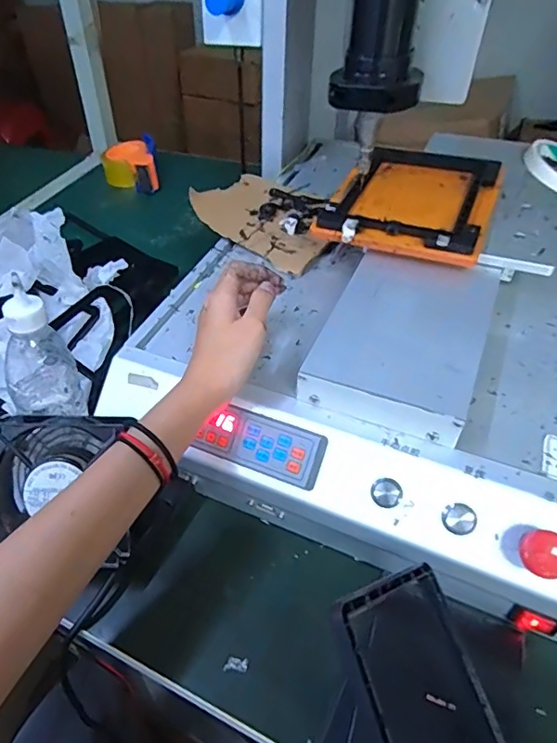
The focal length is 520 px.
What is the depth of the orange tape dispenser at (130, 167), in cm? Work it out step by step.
Edge pixels: (146, 134), (146, 193)
Real size ≈ 11.4 cm
Size in the image = 193 - 134 = 59 px
Distance from the camera = focal length · real size / size in the image = 520 · 11.4 / 59 = 100.5 cm
